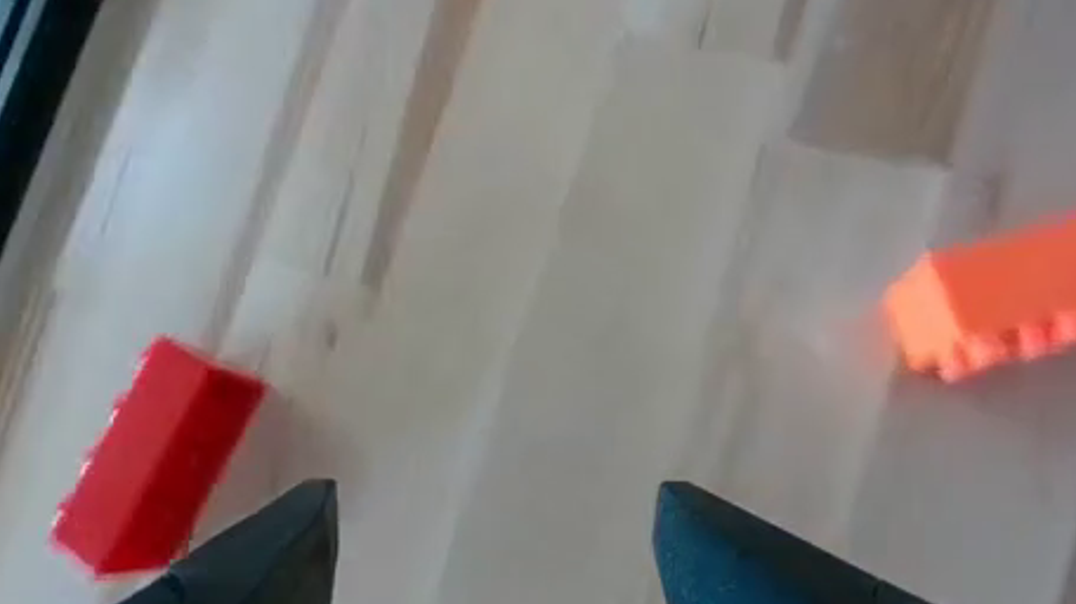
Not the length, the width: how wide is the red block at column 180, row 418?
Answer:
About 33 millimeters.
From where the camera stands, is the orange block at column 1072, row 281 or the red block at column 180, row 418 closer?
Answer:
The orange block.
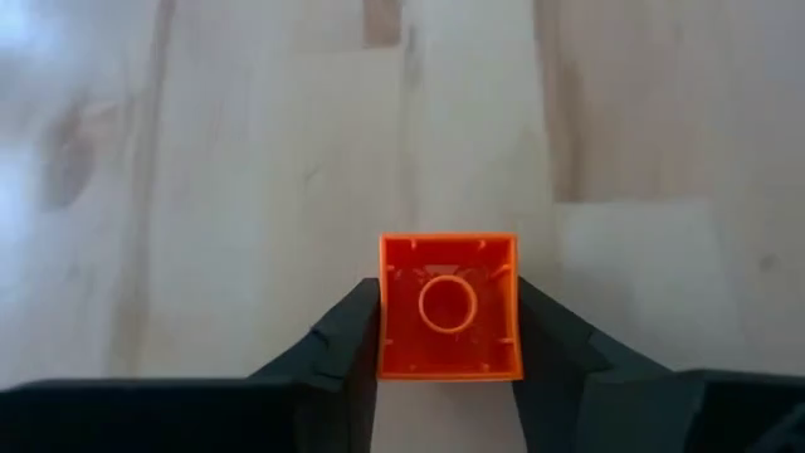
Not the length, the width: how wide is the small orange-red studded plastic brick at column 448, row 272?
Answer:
About 28 millimeters.
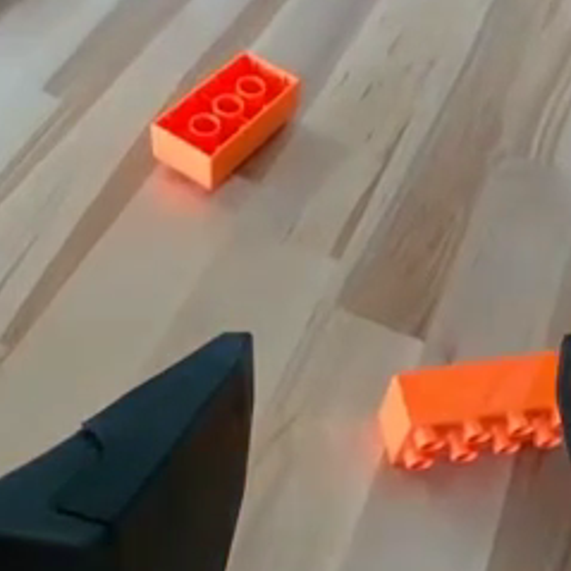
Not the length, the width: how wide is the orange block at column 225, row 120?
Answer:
About 38 millimeters.
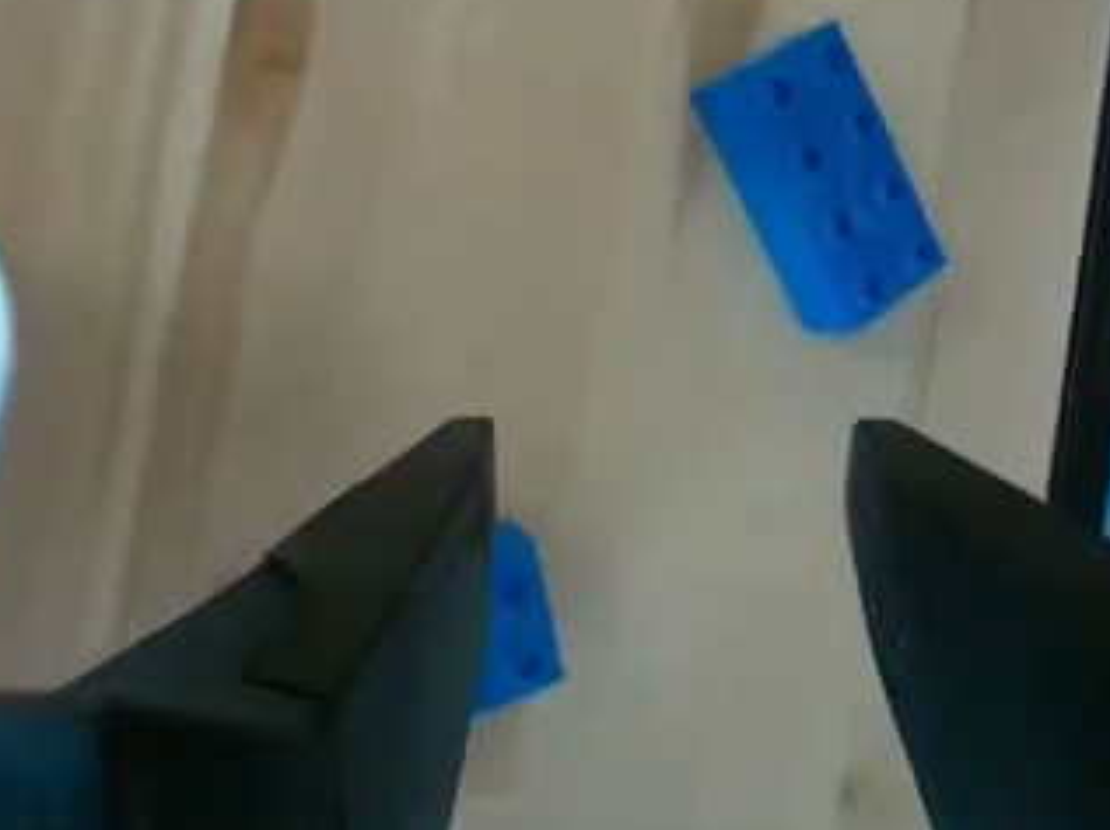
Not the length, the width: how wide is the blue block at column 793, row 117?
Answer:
About 35 millimeters.
